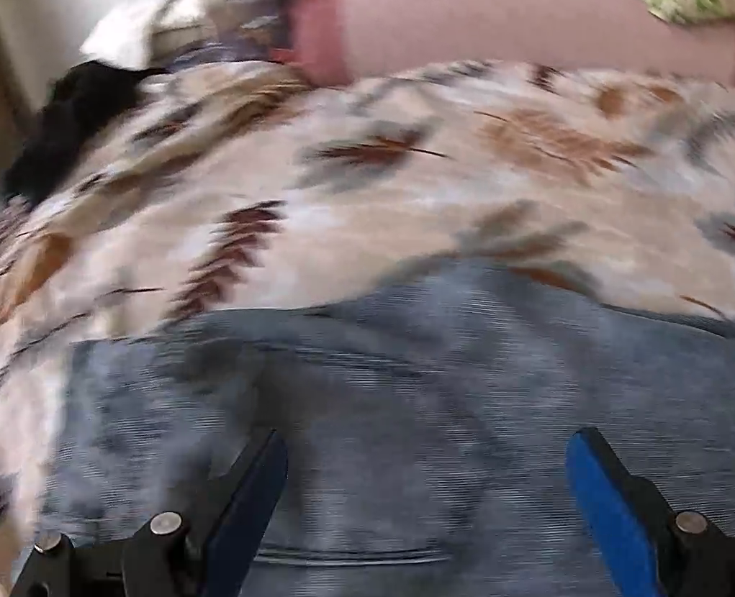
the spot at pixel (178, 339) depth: 23 cm
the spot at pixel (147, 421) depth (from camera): 20 cm
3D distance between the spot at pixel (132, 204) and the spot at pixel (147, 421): 33 cm
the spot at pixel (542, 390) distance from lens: 21 cm
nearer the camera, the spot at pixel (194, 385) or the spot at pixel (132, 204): the spot at pixel (194, 385)
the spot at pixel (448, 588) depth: 15 cm
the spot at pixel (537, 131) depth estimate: 40 cm
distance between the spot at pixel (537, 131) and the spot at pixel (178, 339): 37 cm
